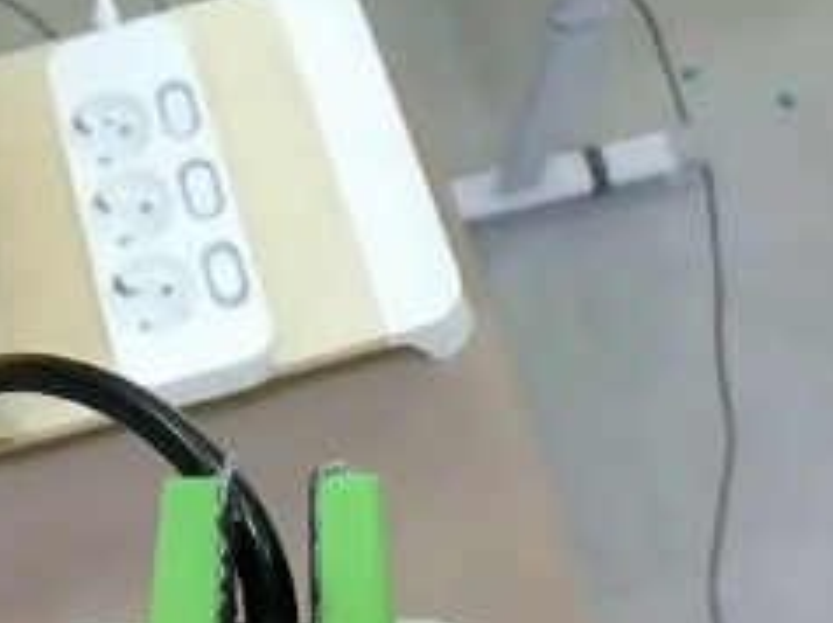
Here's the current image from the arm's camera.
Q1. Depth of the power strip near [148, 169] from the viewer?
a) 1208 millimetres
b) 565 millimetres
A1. b

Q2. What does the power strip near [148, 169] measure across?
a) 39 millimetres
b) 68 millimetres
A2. b

